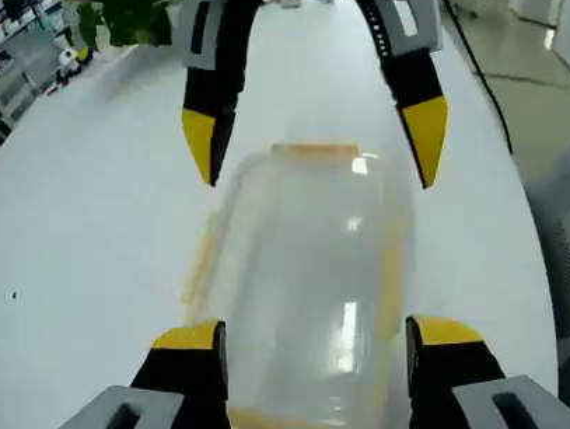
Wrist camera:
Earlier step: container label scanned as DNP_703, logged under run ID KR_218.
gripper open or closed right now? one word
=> Open
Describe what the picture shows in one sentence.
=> Black and grey gripper fingers with yellow tips are spread around a clear plastic container with orange-yellow edge clips on a white table, with a plant and part of a room in the background.
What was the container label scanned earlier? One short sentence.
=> The container label was scanned as DNP_703.
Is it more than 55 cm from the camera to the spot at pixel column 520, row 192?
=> no
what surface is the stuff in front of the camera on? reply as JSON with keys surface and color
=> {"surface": "table", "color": "white"}
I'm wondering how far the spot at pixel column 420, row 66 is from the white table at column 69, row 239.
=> 39.7 cm
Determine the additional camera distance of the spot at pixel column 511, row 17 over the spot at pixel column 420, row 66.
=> 195.3 cm
